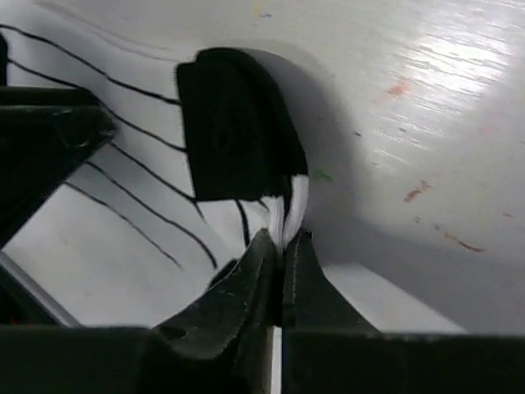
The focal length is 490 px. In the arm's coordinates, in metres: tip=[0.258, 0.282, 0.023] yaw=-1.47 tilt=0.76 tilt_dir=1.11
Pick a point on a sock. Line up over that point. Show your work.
Sock: pixel (201, 168)
Where the gripper would land: (310, 224)
Gap right in the image: about -0.036 m
Gap up in the image: about 0.014 m
Image right, in the arm's axes = (cos(yaw), sin(yaw)) = (cos(-1.47), sin(-1.47)) = (0.101, -0.995)
Image up, in the arm's axes = (-sin(yaw), cos(yaw)) = (0.995, 0.101)
Move = gap right * image right + gap up * image up = -0.036 * (0.101, -0.995) + 0.014 * (0.995, 0.101) = (0.010, 0.037) m
Target = tip + move = (0.258, 0.282) + (0.010, 0.037) = (0.268, 0.319) m
Length of the move = sqrt(0.010^2 + 0.037^2) = 0.038 m
Lined up before moving (within 0.02 m)? 0.038 >= 0.02, so no
